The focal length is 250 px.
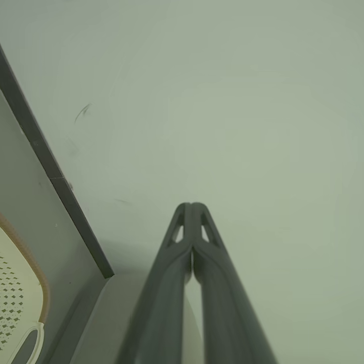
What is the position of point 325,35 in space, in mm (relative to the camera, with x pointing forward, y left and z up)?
(411, -248, 256)

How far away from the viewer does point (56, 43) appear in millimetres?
513

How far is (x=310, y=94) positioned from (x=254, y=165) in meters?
0.19

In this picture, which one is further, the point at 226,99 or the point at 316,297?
the point at 316,297

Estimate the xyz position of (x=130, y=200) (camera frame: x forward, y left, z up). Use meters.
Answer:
(0.707, 0.143, -0.055)

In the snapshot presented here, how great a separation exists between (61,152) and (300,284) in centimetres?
80.7

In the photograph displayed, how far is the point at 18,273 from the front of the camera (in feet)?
1.45

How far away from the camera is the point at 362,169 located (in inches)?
20.20

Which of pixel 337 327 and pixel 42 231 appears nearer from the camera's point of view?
pixel 42 231

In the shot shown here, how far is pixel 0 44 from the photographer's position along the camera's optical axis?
1.747 feet

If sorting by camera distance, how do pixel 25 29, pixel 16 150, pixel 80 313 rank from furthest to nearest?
pixel 80 313 > pixel 16 150 > pixel 25 29

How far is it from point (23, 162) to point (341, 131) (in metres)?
0.74

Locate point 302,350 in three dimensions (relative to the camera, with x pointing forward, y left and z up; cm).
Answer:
(94.8, -50.9, -71.0)

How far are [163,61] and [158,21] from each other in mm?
68

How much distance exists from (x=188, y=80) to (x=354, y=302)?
852mm

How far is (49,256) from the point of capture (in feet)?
2.23

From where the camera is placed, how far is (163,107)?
0.54 metres

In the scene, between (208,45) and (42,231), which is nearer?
(208,45)

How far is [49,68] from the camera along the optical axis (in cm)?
54.4

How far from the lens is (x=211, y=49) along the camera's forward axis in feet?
1.53

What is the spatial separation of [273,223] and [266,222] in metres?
0.02

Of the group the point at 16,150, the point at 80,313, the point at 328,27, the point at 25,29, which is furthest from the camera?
the point at 80,313

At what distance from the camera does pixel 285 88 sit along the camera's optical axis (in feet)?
1.55
